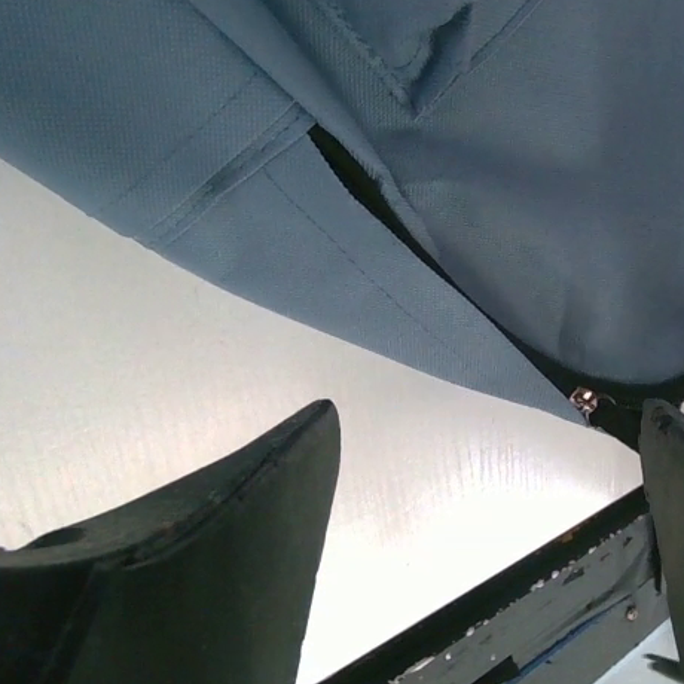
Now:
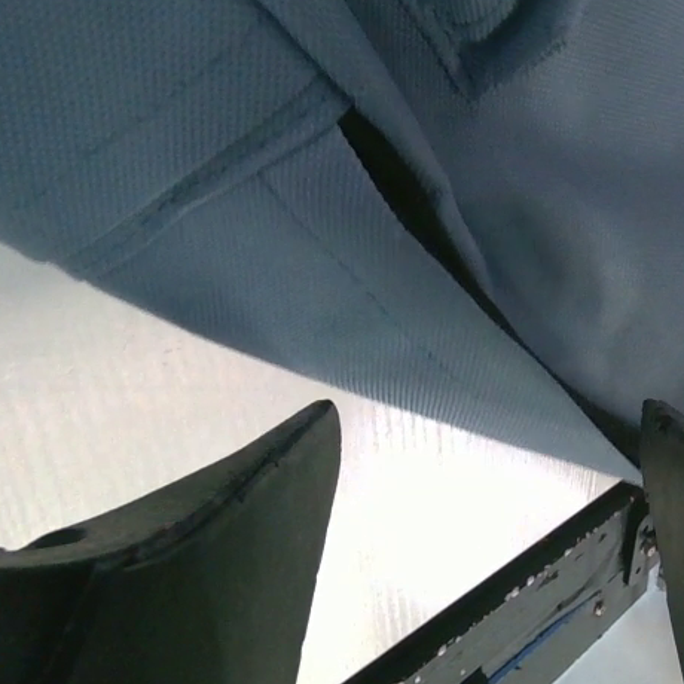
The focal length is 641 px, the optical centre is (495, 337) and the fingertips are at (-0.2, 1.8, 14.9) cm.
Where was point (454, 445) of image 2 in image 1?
[471, 457]
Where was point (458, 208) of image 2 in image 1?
[398, 189]
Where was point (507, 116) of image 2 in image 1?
[444, 130]
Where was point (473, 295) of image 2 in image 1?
[418, 253]
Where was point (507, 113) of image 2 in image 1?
[444, 128]
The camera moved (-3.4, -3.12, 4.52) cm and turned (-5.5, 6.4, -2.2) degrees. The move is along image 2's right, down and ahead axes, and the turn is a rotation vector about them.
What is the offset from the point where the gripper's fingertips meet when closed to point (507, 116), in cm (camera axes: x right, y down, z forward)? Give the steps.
Match in image 1: (444, 130)
Lens distortion: small
Corrected for the turn = (444, 130) rotated by (5.5, -6.4, 2.2) degrees = (377, 53)
Shift in x = 377 - 507 = -130 px
Pixels from centre = 377 - 495 = -118 px
Depth = (focal length × move right - pixels from centre × move ahead) / shift = (641 × (-3.4) - (-118) × 4.52) / (-130) = (-2179.4 - (-533.36)) / (-130) = -1646.04 / (-130) = 12.7 cm
Right of the camera = (x - centre x) × depth / focal length = (507 - 495) × 12.7 / 641 = 0.2 cm
Down from the camera = (y - centre y) × depth / focal length = (116 - 337) × 12.7 / 641 = -4.4 cm
From the fingertips = (right, down, depth) - fingertips = (0.2, -4.4, 12.7) - (-0.2, 1.8, 14.9) = (0.4, -6.2, -2.2) cm
Between the fingers? no
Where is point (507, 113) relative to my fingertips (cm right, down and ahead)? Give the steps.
Match in image 1: (444, 128)
Lens distortion: small
Corrected for the turn = (444, 128) rotated by (5.5, -6.4, 2.2) degrees = (377, 50)
Shift in x = 377 - 507 = -130 px
Pixels from centre = 377 - 495 = -118 px
Depth = (focal length × move right - pixels from centre × move ahead) / shift = (641 × (-3.4) - (-118) × 4.52) / (-130) = (-2179.4 - (-533.36)) / (-130) = -1646.04 / (-130) = 12.7 cm
Right of the camera = (x - centre x) × depth / focal length = (507 - 495) × 12.7 / 641 = 0.2 cm
Down from the camera = (y - centre y) × depth / focal length = (113 - 337) × 12.7 / 641 = -4.4 cm
From the fingertips = (right, down, depth) - fingertips = (0.2, -4.4, 12.7) - (-0.2, 1.8, 14.9) = (0.4, -6.2, -2.2) cm
Between the fingers? no
